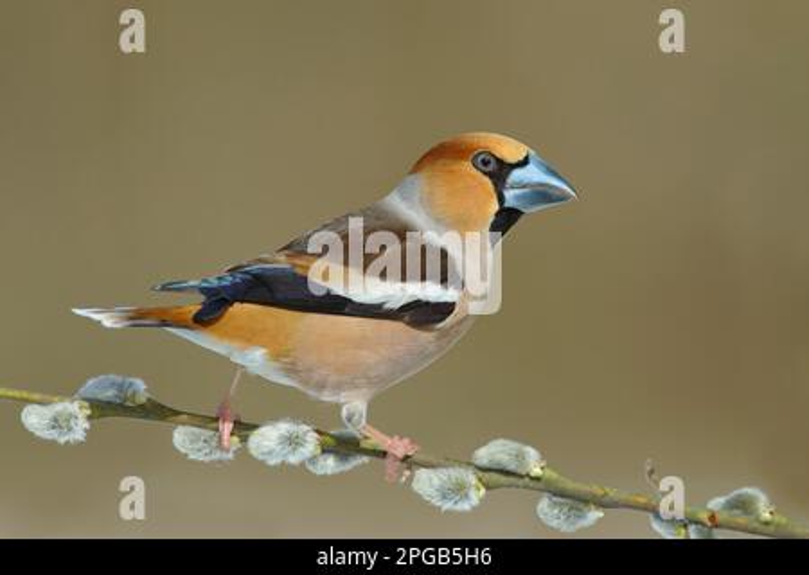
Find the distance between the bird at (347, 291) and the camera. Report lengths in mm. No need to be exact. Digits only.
490
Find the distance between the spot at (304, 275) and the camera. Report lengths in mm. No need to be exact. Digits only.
482
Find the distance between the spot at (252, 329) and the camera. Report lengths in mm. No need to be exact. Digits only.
476
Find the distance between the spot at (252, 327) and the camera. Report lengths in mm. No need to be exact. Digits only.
476
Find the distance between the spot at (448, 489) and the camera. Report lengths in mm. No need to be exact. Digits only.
411
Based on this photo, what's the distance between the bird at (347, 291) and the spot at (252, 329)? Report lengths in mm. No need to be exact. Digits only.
34
